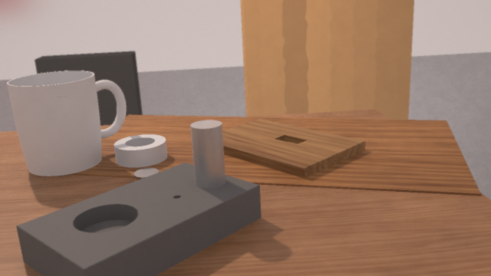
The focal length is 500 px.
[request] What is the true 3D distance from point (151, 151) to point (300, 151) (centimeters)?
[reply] about 15.4 cm
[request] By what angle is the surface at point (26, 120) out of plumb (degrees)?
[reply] about 1°
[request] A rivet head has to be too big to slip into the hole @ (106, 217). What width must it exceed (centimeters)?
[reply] about 4.4 cm
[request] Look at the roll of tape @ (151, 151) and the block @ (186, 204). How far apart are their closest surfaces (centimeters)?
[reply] about 8.2 cm
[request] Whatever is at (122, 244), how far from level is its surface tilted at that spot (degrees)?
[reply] about 0°
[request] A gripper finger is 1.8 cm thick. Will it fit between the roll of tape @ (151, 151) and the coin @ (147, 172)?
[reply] no
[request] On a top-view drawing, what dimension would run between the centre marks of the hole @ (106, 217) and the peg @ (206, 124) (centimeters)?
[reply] about 8.9 cm
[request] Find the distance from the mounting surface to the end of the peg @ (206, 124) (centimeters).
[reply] about 4.8 cm
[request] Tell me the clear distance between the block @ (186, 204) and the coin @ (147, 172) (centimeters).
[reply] about 5.1 cm
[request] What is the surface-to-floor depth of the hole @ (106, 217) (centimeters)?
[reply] about 1.3 cm
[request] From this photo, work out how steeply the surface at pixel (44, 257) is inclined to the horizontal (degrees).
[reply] about 90°
